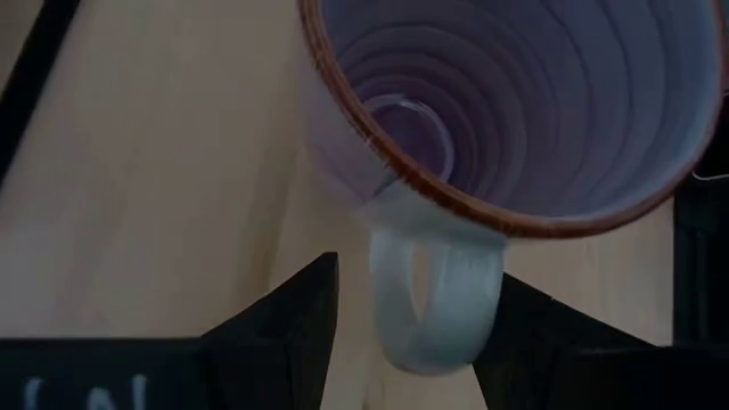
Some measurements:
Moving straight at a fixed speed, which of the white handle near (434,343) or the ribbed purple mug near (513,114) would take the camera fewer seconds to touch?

the white handle

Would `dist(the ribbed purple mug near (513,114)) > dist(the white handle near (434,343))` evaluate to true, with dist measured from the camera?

yes

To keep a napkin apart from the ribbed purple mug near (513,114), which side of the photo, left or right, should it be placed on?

left

